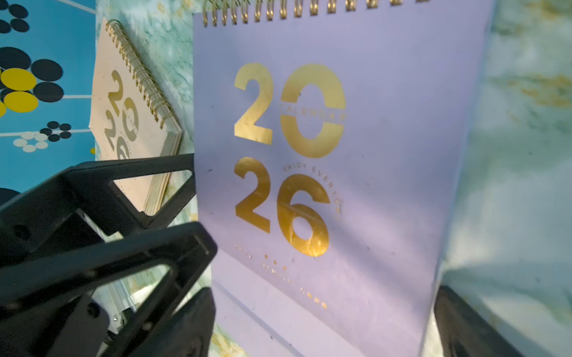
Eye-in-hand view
Euclidean distance pixel 379,236 to pixel 33,213 (inches): 6.7
pixel 342,290 camera depth (inches): 4.8
pixel 493,116 to pixel 224,250 dist (inches): 6.6
greater camera distance (pixel 33,213, pixel 379,236): pixel 33,213
